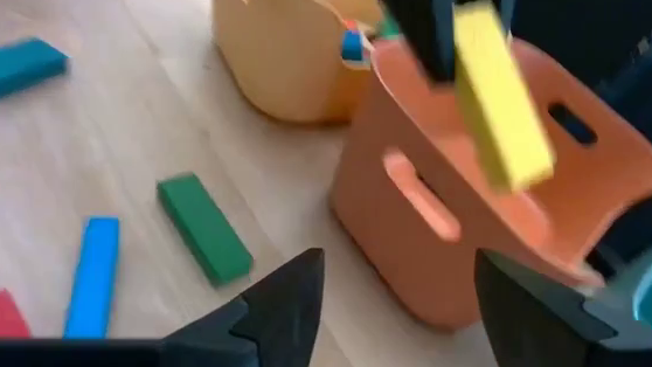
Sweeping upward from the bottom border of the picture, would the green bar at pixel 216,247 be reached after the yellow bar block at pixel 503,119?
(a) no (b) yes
(a) no
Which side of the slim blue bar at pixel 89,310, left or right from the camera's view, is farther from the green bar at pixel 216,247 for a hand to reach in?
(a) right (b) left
(b) left
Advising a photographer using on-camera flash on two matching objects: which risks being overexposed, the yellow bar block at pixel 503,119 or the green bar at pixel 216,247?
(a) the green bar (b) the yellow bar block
(b) the yellow bar block
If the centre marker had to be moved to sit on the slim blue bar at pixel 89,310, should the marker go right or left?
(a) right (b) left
(b) left
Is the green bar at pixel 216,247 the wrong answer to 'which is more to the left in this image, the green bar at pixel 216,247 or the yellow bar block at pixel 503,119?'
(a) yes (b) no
(b) no
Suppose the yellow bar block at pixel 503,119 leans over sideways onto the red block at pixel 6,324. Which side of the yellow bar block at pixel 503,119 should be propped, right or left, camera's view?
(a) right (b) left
(b) left
